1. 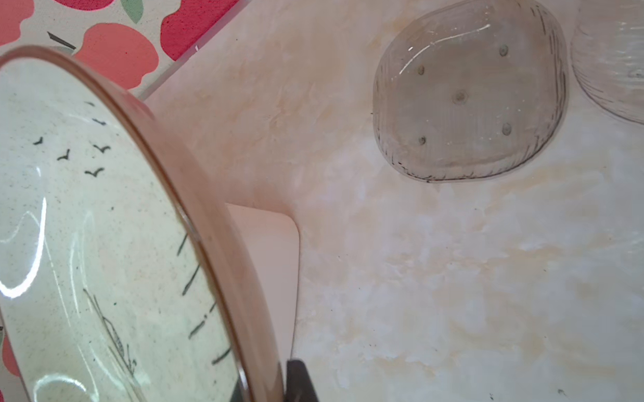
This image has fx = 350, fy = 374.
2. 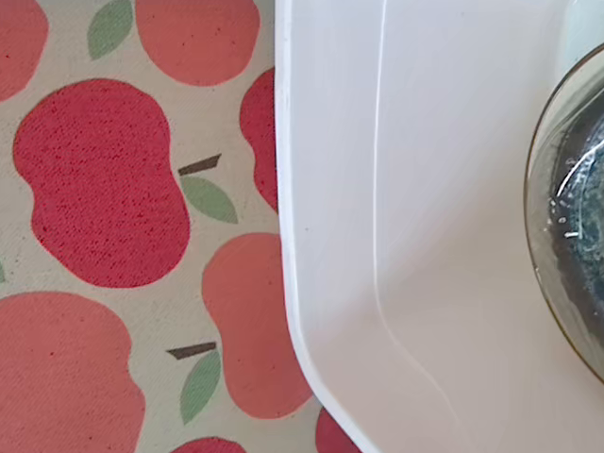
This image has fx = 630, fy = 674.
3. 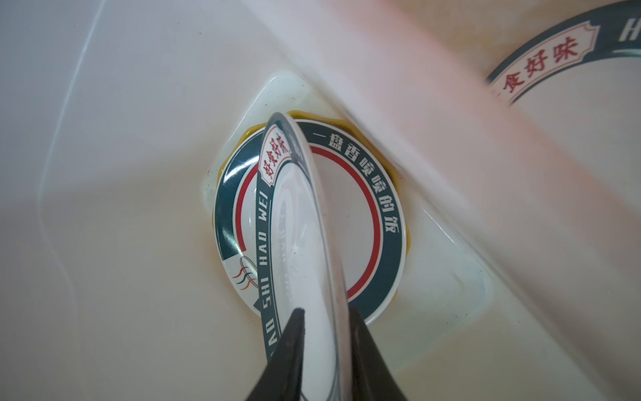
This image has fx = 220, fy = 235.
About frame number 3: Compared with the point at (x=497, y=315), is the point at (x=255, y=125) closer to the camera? nope
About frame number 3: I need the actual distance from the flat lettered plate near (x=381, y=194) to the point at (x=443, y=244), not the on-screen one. Around 7.3 centimeters, point to point.
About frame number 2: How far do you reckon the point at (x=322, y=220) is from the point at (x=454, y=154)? About 8.2 centimeters, straight-line.
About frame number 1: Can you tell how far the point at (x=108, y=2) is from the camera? I'd say 47.0 centimeters.
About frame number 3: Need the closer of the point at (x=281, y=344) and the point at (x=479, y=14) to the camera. The point at (x=281, y=344) is closest.
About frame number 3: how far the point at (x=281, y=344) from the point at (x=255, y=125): About 20.5 centimeters.
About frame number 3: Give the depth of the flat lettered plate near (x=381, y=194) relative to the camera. Roughly 17.4 centimeters from the viewpoint.
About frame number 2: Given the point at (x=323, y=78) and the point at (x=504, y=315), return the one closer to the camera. Pretty sure it's the point at (x=323, y=78).
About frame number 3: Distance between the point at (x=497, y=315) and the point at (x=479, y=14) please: Roughly 22.1 centimeters.
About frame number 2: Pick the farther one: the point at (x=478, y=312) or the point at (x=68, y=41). My answer is the point at (x=68, y=41).
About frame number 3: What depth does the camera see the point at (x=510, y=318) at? Somewhere near 18.1 centimeters.
